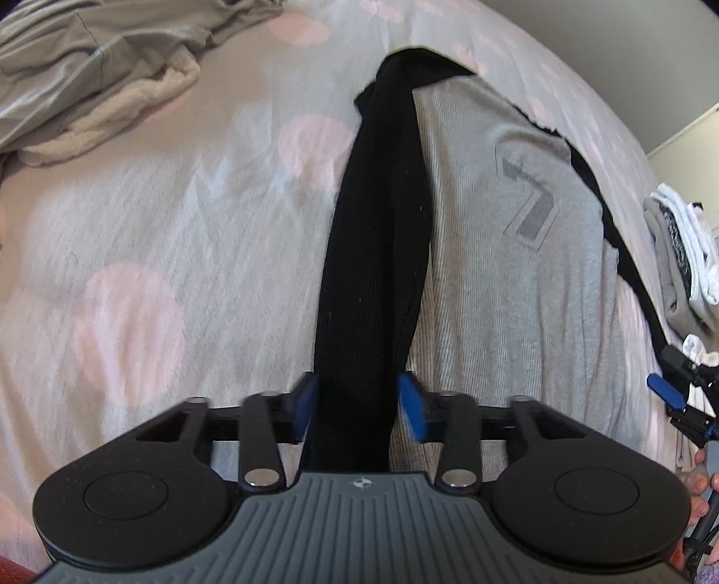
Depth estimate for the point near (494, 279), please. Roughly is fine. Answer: 243 mm
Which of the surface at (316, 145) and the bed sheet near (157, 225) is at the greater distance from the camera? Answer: the surface at (316, 145)
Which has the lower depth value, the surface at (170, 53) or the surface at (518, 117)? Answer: the surface at (170, 53)
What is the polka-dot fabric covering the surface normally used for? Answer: Covering a bed
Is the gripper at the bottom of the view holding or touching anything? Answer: Its jaws are open on either side of a black sleeve, and it doesn't appear to be gripping it.
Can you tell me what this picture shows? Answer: A grey shirt with black sleeves lies on a pale sheet with pink dots, with a black gripper in front, part of another gripper and a hand at the right, and other cloth items around.
